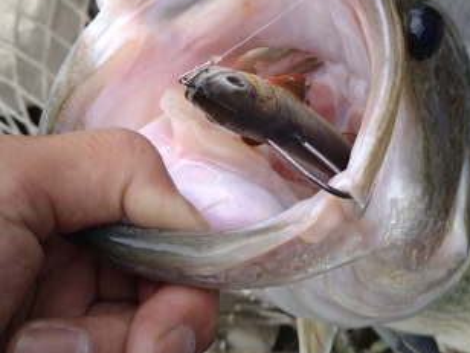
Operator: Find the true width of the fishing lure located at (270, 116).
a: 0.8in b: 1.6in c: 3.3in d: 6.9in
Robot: a: 0.8in
